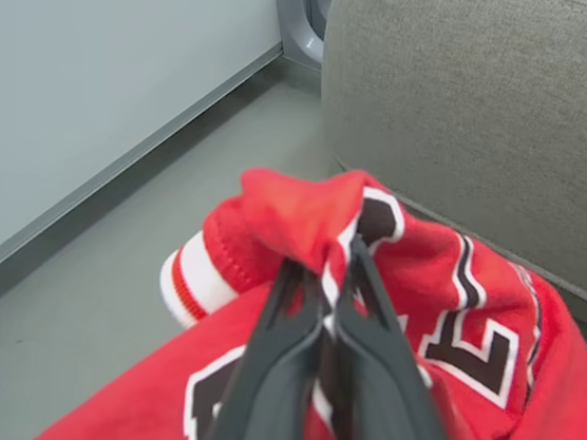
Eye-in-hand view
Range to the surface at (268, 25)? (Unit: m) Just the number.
0.730
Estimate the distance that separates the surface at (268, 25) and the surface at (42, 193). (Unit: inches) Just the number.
14.9
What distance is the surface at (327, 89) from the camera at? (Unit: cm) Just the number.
50.1
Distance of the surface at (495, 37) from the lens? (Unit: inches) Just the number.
13.8
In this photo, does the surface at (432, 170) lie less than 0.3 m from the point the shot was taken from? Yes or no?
No.
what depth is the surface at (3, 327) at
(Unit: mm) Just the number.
584
